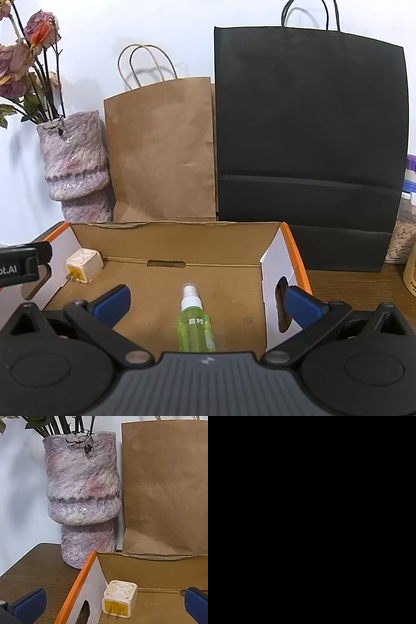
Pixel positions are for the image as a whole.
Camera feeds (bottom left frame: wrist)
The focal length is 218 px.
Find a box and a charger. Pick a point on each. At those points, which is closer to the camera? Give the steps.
Box: pixel (73, 595), depth: about 22.5 cm
Charger: pixel (119, 599), depth: about 27.3 cm
Depths: 22.5 < 27.3
Answer: box
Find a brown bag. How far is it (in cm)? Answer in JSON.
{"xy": [180, 487], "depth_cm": 34.0}
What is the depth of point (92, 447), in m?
0.304
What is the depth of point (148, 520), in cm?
38.5
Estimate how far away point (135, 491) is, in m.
0.379
